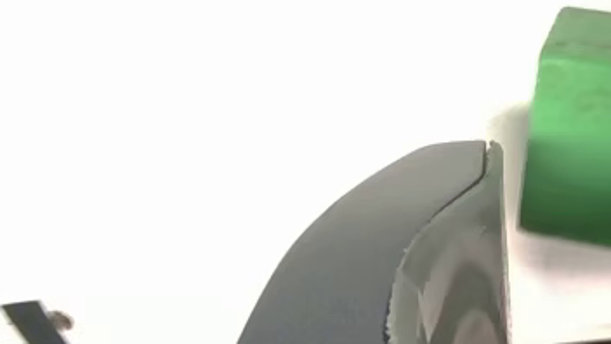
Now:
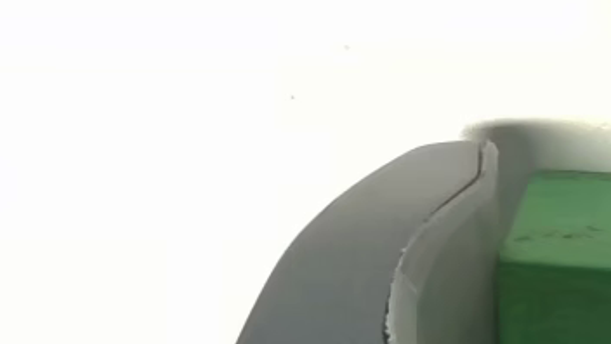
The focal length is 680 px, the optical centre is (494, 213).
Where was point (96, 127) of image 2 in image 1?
[97, 14]
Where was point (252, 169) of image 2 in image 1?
[258, 45]
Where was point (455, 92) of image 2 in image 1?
out of view
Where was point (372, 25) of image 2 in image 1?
out of view
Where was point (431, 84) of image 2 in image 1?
out of view
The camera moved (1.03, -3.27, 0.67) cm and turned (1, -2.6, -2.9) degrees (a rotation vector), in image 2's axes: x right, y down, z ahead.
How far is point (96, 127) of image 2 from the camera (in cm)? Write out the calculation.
Same point in image 1: (97, 14)
Lens distortion: small
Corrected for the turn = (97, 14) rotated by (-1, 2.6, 2.9) degrees = (149, 13)
Disparity in y = 13 - 127 = -114 px
Pixels from centre = 13 - 213 = -200 px
Depth = (focal length × move down - pixels from centre × move ahead) / disparity = (680 × (-3.27) - (-200) × 0.67) / (-114) = (-2223.6 - (-134)) / (-114) = -2089.6 / (-114) = 18.3 cm
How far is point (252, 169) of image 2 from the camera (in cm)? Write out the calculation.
Same point in image 1: (258, 45)
Lens distortion: small
Corrected for the turn = (258, 45) rotated by (-1, 2.6, 2.9) degrees = (301, 49)
Disparity in y = 49 - 169 = -120 px
Pixels from centre = 49 - 213 = -164 px
Depth = (focal length × move down - pixels from centre × move ahead) / disparity = (680 × (-3.27) - (-164) × 0.67) / (-120) = (-2223.6 - (-109.88)) / (-120) = -2113.72 / (-120) = 17.6 cm
